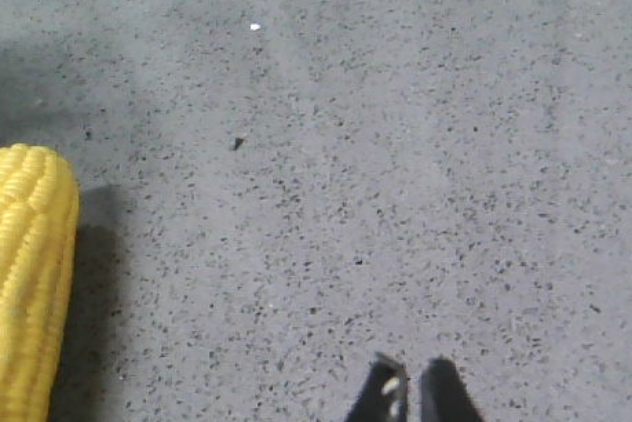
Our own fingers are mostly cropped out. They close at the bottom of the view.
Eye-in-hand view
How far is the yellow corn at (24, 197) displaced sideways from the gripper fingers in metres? 0.14 m left, approximately.
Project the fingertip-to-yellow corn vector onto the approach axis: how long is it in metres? It's 0.14 m.
